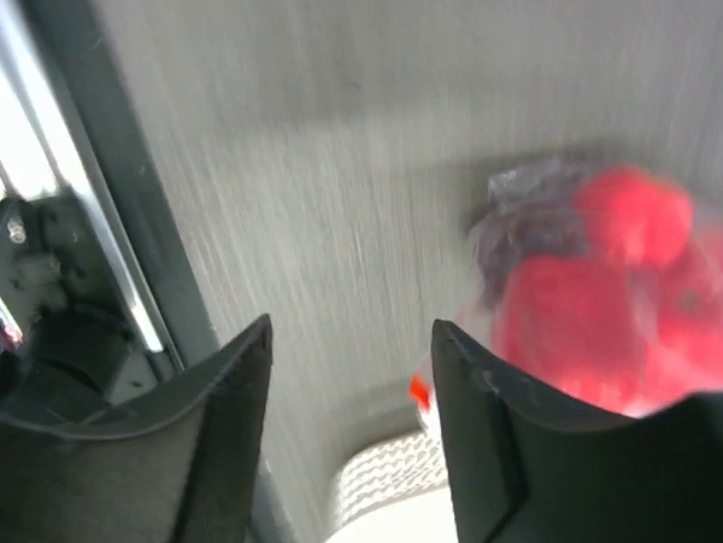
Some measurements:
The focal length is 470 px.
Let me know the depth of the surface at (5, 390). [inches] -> The surface at (5, 390) sits about 9 inches away.
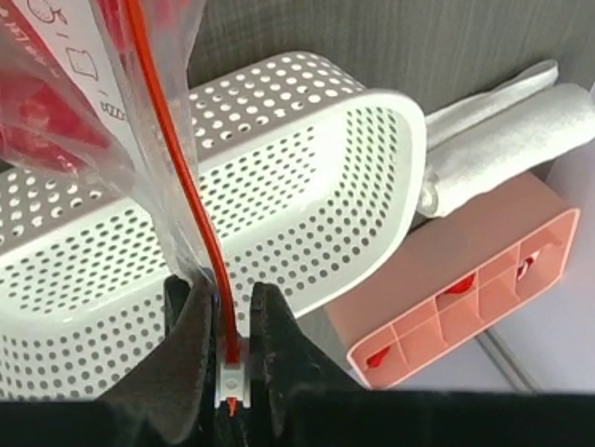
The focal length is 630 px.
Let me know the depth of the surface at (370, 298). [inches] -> The surface at (370, 298) sits about 28 inches away.
